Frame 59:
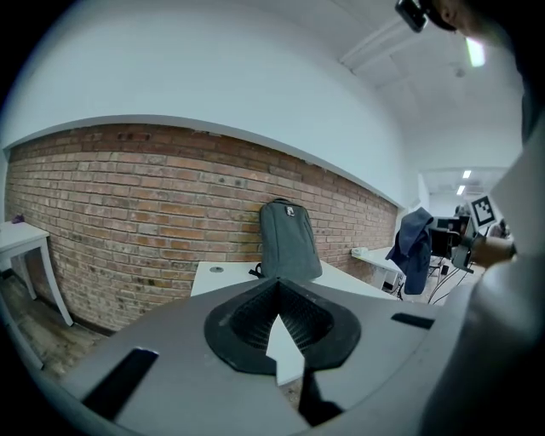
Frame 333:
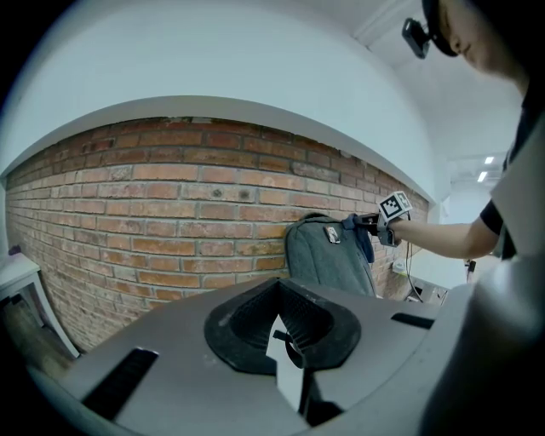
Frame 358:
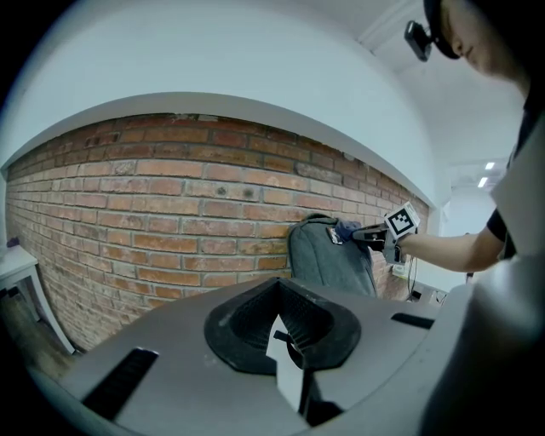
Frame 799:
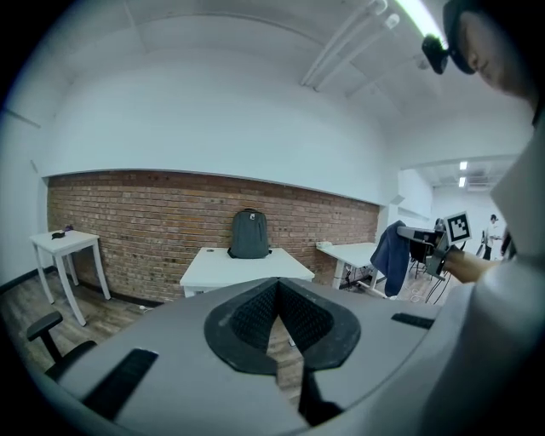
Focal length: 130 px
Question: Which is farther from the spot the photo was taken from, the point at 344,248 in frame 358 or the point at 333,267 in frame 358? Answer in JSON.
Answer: {"answer": "point at 344,248 in frame 358"}

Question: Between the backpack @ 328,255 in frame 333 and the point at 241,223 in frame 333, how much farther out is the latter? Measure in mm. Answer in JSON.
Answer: {"answer_mm": 73}

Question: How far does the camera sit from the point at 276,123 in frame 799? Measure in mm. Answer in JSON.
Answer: {"answer_mm": 1069}

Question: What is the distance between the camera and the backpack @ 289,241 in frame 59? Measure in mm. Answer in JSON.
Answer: {"answer_mm": 542}

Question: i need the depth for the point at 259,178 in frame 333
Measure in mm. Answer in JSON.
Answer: {"answer_mm": 414}

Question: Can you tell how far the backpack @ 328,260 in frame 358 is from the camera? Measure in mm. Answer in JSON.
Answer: {"answer_mm": 317}

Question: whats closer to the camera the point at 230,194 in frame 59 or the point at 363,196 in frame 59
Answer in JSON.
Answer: {"answer": "point at 230,194 in frame 59"}

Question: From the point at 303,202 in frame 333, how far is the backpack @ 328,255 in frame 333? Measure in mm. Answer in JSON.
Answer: {"answer_mm": 217}

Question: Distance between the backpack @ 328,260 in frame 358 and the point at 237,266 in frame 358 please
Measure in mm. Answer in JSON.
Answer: {"answer_mm": 286}

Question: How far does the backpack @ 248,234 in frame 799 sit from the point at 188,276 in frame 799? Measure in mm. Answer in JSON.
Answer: {"answer_mm": 518}

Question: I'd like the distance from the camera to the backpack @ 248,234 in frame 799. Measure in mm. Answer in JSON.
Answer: {"answer_mm": 991}

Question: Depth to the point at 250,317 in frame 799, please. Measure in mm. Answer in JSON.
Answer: {"answer_mm": 70}

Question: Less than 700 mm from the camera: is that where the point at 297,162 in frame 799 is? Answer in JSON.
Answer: {"answer": false}

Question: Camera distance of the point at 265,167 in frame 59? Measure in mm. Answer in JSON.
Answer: {"answer_mm": 716}

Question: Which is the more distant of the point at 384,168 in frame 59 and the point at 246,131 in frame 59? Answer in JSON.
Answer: {"answer": "point at 384,168 in frame 59"}

